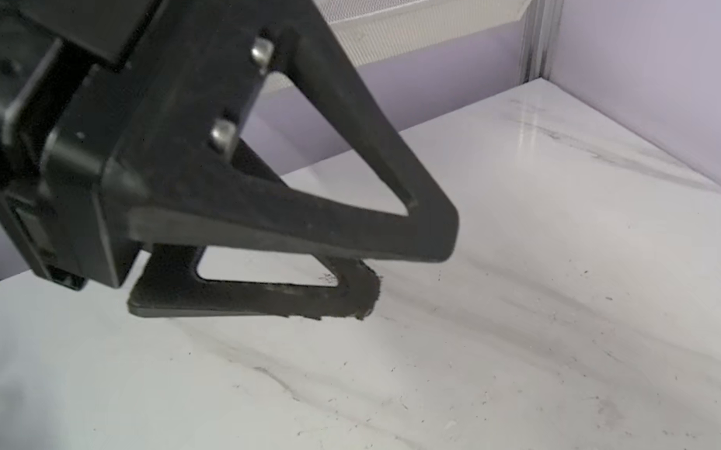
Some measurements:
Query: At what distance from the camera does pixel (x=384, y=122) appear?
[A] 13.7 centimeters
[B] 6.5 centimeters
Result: A
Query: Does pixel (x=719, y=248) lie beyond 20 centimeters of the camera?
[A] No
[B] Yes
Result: B
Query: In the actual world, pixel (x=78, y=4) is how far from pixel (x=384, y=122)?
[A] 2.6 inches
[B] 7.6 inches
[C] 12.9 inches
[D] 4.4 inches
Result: A
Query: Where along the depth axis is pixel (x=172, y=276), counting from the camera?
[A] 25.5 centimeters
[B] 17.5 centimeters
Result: B
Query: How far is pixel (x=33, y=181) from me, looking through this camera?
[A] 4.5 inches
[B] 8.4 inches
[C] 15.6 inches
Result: A
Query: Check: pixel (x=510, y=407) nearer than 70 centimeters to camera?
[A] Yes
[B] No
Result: A
